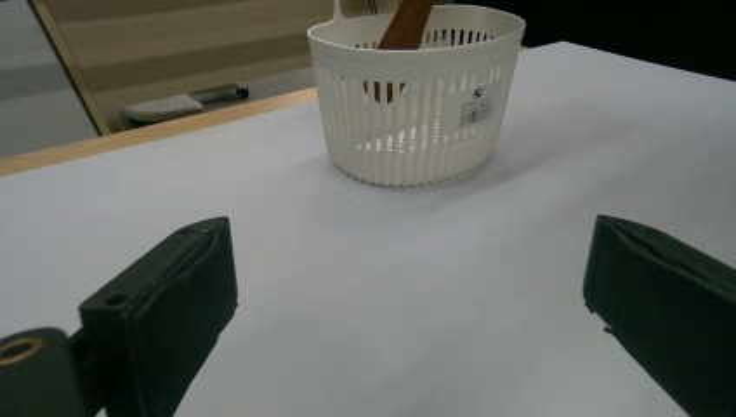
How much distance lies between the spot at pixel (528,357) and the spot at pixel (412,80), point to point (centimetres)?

approximately 16.4 cm

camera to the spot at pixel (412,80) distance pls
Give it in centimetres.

approximately 23.0 cm

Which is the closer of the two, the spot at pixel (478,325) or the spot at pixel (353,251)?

the spot at pixel (478,325)

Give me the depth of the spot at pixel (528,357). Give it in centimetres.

approximately 17.3 cm

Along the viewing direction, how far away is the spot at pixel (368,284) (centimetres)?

approximately 21.2 cm

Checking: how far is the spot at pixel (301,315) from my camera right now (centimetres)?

approximately 19.6 cm

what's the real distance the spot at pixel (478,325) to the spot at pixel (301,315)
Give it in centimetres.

approximately 9.0 cm

